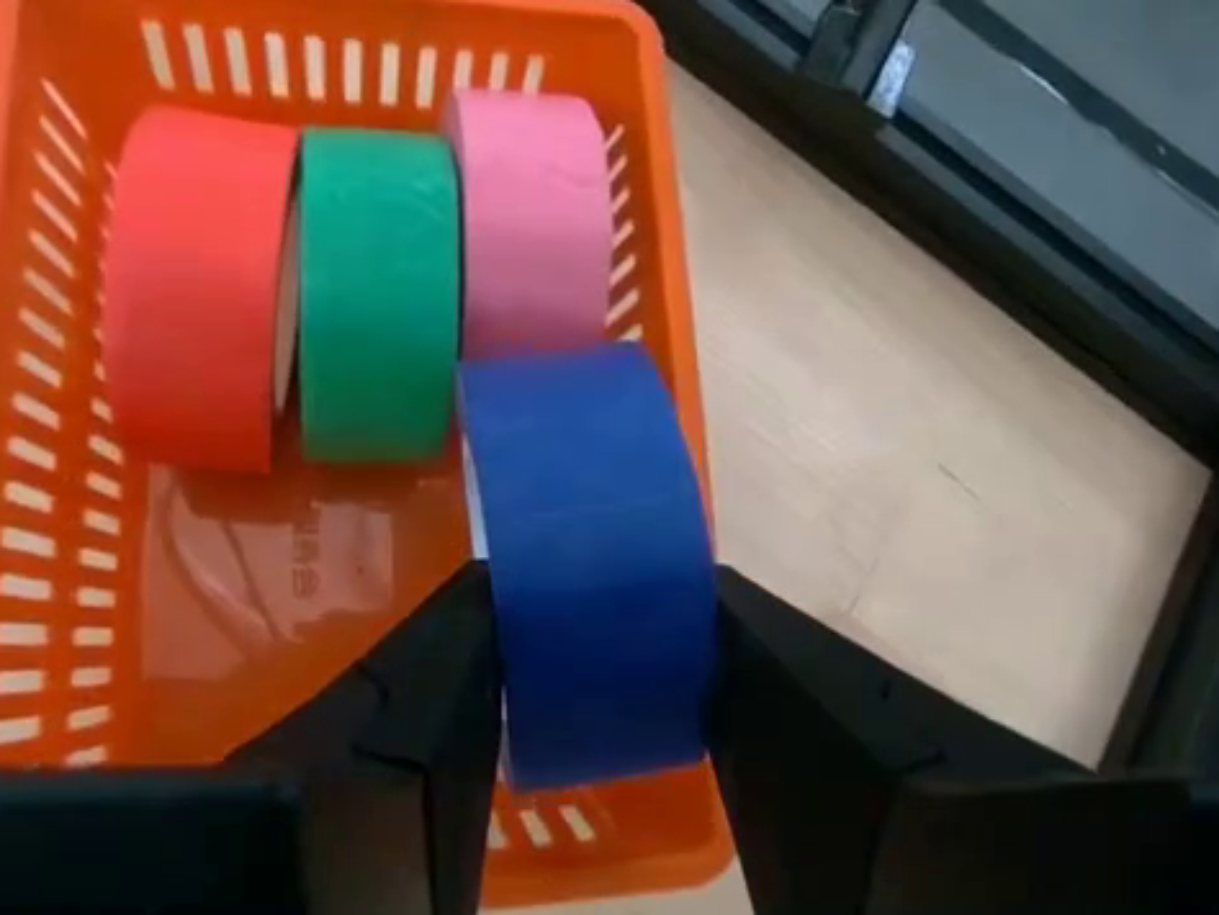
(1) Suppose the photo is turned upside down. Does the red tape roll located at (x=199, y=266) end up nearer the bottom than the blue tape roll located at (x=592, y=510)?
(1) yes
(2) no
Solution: (1)
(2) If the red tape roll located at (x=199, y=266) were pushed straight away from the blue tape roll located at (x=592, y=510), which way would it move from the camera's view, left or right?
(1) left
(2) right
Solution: (1)
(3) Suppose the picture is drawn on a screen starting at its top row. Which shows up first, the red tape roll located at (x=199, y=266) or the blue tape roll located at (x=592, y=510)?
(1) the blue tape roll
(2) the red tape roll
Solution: (2)
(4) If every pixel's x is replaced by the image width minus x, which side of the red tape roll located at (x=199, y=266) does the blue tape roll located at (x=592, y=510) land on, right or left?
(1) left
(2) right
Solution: (1)
